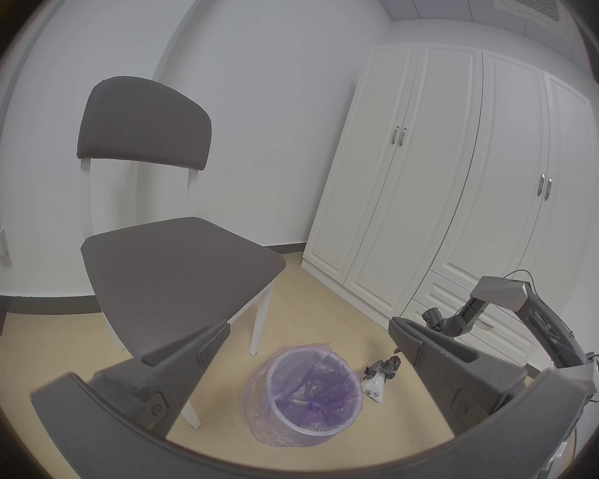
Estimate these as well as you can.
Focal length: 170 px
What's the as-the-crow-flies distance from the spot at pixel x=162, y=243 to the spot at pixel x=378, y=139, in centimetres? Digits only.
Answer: 111.5
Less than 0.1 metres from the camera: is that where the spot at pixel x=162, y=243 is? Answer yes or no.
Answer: no
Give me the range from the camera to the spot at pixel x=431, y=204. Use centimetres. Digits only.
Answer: 71.5
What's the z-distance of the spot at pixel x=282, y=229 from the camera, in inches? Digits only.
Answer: 53.8
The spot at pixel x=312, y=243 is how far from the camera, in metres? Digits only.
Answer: 1.278
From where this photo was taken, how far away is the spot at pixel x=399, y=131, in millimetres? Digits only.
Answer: 779
